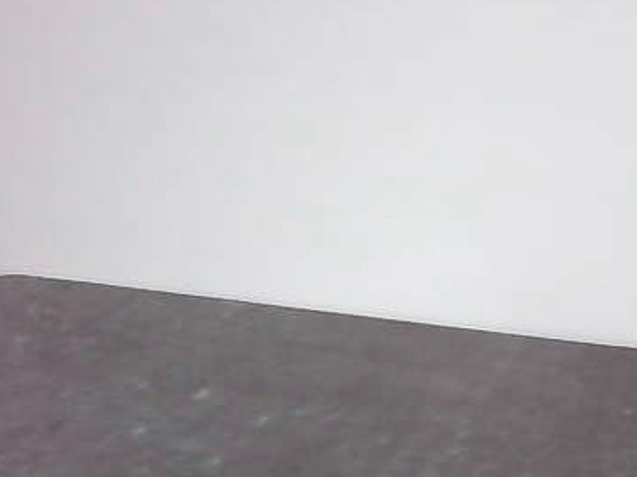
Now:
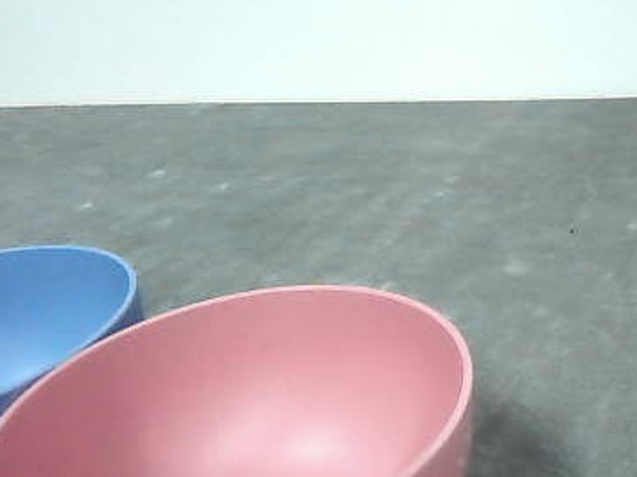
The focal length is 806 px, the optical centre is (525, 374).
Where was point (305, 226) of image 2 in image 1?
out of view
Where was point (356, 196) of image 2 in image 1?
[381, 446]
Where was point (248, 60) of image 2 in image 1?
[282, 272]
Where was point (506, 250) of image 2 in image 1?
out of view
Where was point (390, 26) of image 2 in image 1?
[413, 263]
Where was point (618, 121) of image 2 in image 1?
[604, 375]
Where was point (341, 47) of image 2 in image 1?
[367, 273]
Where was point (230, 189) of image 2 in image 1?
[269, 423]
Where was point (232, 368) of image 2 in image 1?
out of view
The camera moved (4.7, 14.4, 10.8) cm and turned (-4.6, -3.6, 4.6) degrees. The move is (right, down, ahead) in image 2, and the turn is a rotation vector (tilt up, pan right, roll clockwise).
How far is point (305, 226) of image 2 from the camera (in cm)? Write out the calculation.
Match in image 1: out of view, so can't triangulate
Depth by eye: about 55.2 cm
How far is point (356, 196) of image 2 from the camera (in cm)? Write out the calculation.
Match in image 1: (381, 446)
Lens distortion: small
With the camera's turn undone = (381, 446) rotated by (4.6, 3.6, -4.6) degrees = (437, 390)
Disparity in y = 390 - 196 = 194 px
Pixels from centre = 390 - 374 = 16 px
Depth = (focal length * move down - pixels from centre * move ahead) / disparity = (806 * 14.4 - 16 * 10.8) / 194 = (11606.4 - 172.8) / 194 = 11433.6 / 194 = 58.9 cm
